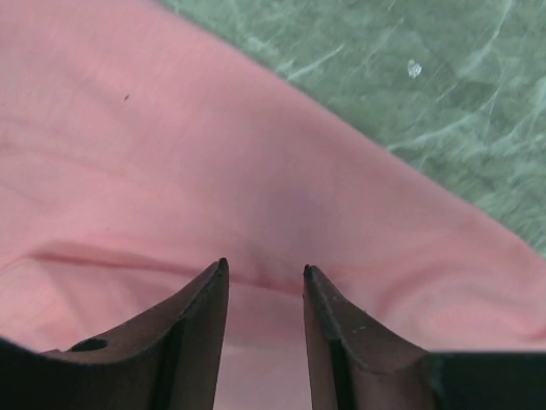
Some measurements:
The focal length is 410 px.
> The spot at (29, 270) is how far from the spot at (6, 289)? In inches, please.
0.5
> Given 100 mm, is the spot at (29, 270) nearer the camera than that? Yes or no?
no
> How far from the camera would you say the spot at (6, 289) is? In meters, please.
0.173
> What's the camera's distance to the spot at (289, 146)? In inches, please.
6.9
